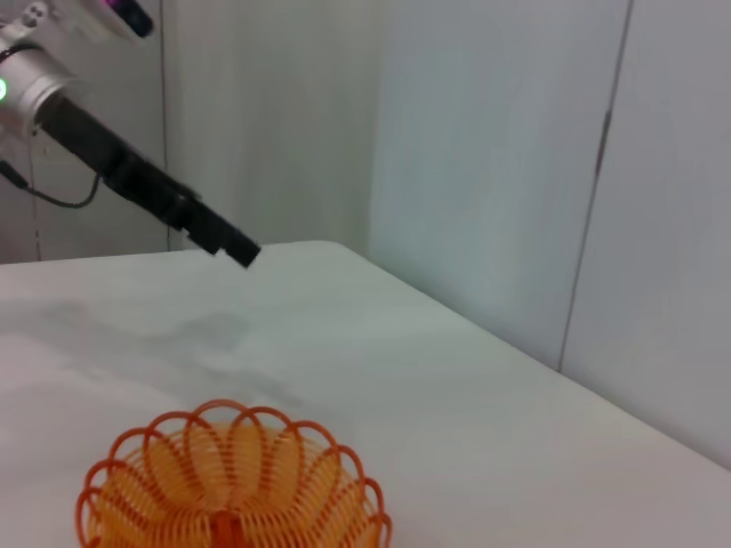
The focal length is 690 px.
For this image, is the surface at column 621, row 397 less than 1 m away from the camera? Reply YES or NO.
YES

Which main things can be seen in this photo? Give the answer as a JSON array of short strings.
["orange woven basket", "white tabletop", "part of a robot arm with a black attachment", "pale wall panels"]

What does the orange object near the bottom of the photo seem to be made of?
It seems to be made of woven strands, possibly plastic or wicker.

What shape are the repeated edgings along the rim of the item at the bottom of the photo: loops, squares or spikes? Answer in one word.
Loops

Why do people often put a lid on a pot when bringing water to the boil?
A lid traps heat and steam, so the water boils faster and uses less energy.

